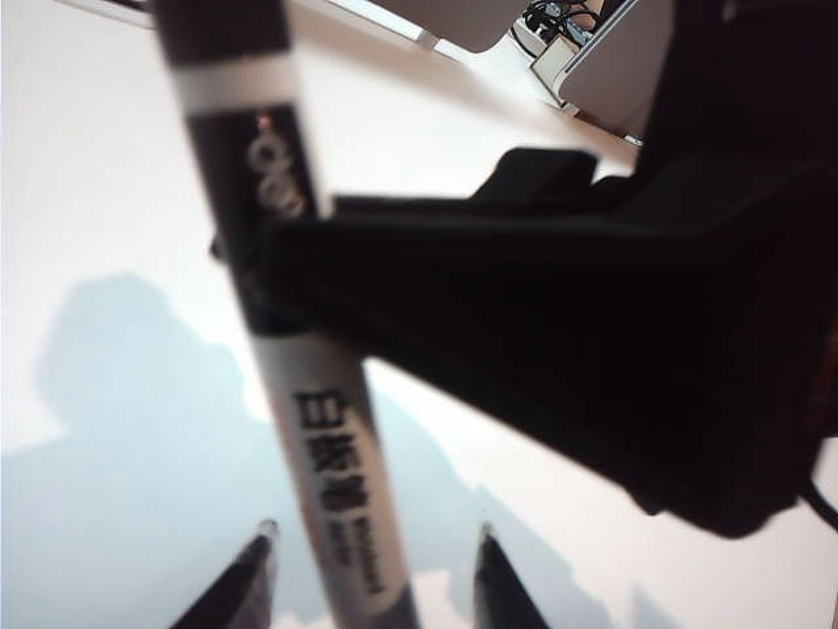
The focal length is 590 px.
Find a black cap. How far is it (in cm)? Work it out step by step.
Pixel: (202, 32)
Edge pixels: (160, 32), (288, 32)
Span in the image = 288 - 160 = 128 px
True span ≈ 1.3 cm
Depth = focal length · true span / span in the image = 590 · 1.3 / 128 = 6.0 cm
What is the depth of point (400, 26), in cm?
70.7
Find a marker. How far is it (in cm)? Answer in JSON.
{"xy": [228, 49], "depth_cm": 6.4}
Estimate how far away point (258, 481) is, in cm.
22.5
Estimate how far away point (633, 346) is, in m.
0.088
